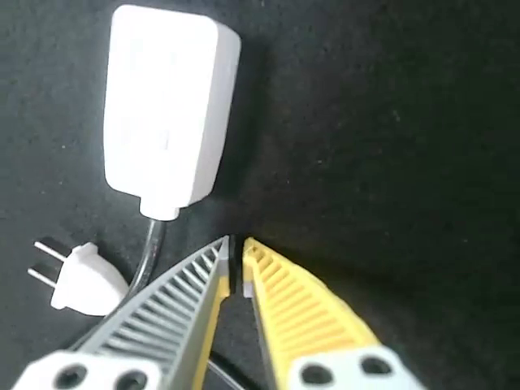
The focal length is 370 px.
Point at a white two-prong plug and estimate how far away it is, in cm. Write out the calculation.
Pixel: (89, 286)
Endpoints: (72, 308), (84, 244)
Size in pixels = √((84 - 72)² + (308 - 244)²) = 65 px
True size ≈ 2.9 cm
Depth = focal length × true size / size in pixels = 370 × 2.9 / 65 = 16.5 cm
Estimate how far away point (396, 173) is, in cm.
11.3
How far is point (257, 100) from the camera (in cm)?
11.6
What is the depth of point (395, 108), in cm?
10.8
